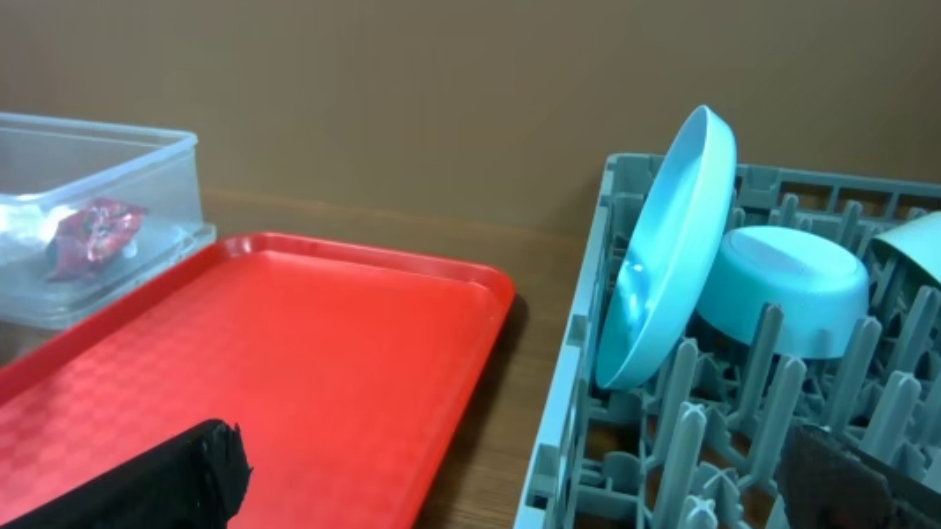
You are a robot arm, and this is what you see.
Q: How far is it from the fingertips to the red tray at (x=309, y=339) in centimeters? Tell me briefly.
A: About 38 cm.
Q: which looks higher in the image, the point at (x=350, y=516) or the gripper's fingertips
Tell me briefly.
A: In the image, the gripper's fingertips appear higher than the point at (x=350, y=516).
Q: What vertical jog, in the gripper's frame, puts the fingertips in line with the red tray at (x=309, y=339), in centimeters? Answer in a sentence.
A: It's 18 cm down in the gripper's frame.
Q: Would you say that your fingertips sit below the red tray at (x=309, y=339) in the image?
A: Yes.
